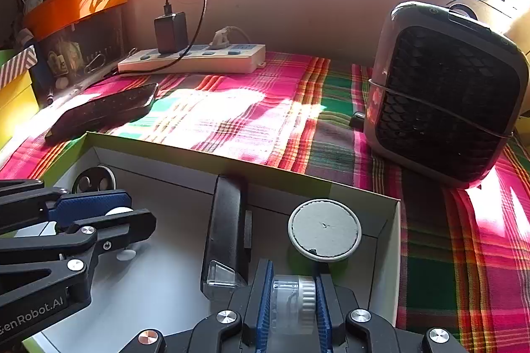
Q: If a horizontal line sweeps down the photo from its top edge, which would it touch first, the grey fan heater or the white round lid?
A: The grey fan heater.
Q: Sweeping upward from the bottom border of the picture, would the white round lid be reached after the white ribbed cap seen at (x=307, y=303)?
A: Yes.
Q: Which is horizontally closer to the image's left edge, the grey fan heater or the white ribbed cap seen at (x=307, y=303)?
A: The white ribbed cap.
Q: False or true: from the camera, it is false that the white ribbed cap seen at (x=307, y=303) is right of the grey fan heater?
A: True.
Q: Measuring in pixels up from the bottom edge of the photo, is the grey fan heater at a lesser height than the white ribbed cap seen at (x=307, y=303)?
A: No.
